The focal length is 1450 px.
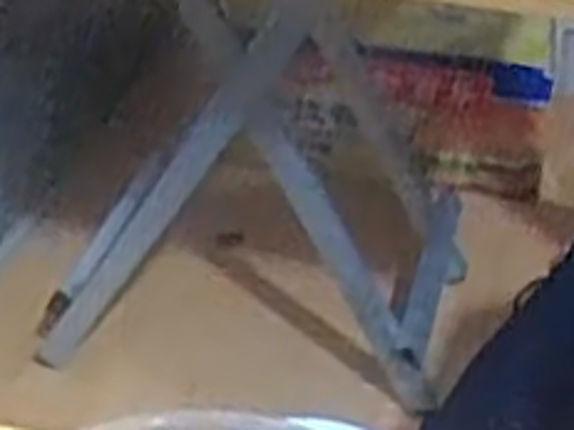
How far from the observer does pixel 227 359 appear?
143.2cm

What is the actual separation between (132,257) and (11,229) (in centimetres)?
21.6

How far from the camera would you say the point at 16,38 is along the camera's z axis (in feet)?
4.57

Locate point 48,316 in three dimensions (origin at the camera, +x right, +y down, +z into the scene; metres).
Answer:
(-0.223, 0.095, 1.391)

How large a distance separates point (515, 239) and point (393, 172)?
7.65 inches

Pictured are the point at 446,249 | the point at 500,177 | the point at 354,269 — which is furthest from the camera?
the point at 500,177

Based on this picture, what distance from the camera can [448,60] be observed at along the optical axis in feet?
5.39

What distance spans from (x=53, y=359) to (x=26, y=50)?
29.5 cm

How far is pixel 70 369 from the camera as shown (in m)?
1.41

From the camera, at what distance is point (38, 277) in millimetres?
1446

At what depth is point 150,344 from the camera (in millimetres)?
1420

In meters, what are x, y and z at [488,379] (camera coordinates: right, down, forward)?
(0.150, 0.122, 1.082)

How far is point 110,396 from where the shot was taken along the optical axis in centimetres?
142.3

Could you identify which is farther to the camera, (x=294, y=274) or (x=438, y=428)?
(x=294, y=274)

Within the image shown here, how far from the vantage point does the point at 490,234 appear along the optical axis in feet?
5.25

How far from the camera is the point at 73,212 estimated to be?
5.270 feet

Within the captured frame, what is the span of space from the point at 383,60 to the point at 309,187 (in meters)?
0.37

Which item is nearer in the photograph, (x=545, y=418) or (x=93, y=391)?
(x=545, y=418)

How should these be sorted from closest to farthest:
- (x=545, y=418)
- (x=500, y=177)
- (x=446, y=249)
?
(x=545, y=418), (x=446, y=249), (x=500, y=177)

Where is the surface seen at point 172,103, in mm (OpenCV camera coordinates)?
(-113, -111, 1450)

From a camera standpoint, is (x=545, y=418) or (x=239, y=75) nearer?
(x=545, y=418)

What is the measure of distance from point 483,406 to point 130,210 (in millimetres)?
458

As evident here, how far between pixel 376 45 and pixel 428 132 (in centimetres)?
12.9
